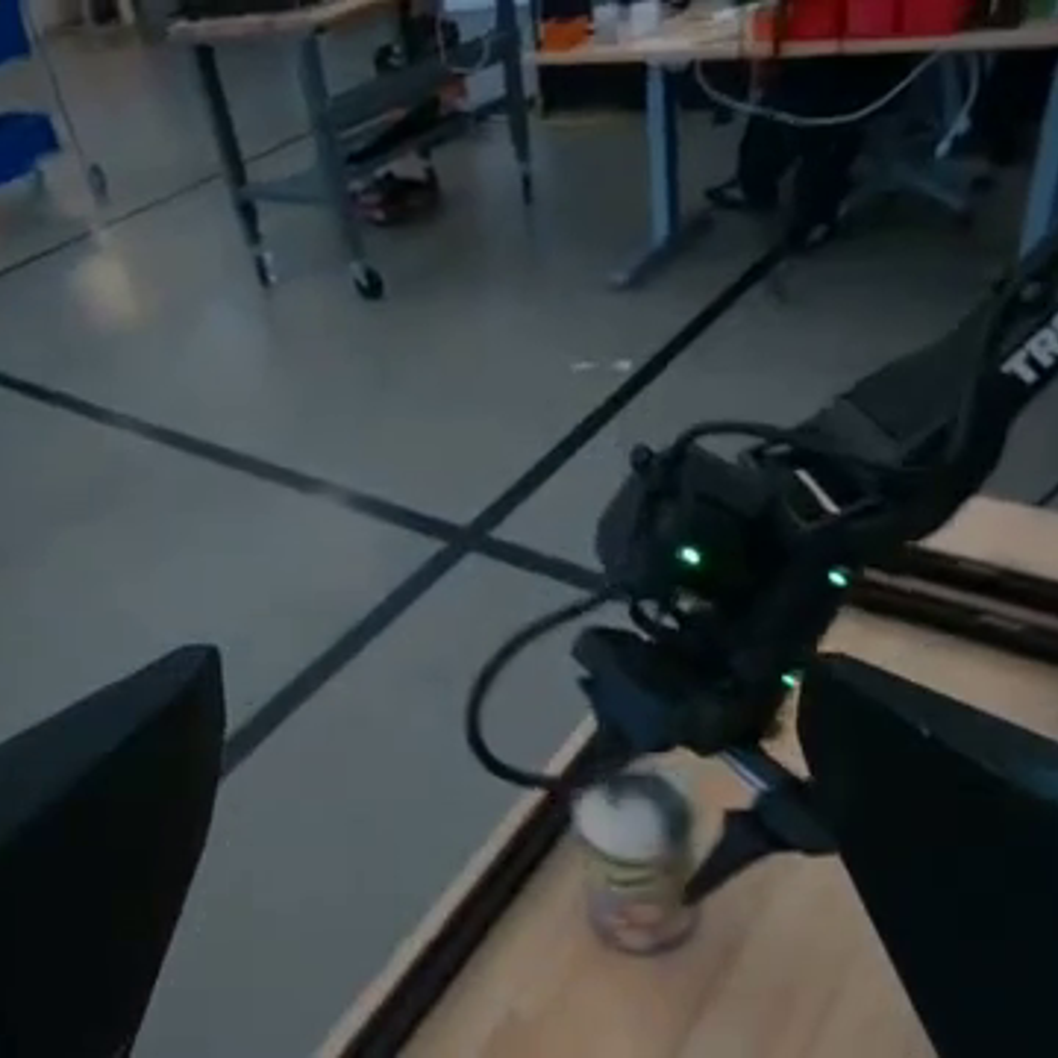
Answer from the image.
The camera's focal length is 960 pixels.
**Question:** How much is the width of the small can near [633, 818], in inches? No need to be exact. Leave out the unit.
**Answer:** 2

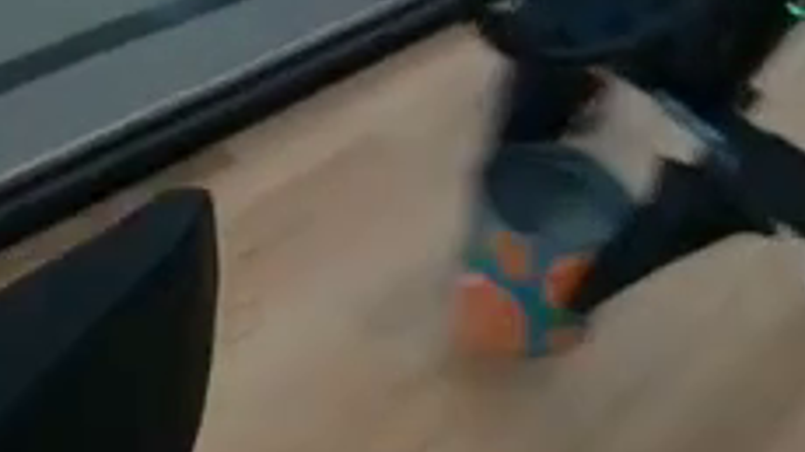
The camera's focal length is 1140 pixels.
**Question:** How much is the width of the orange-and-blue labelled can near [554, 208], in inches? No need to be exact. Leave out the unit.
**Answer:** 2

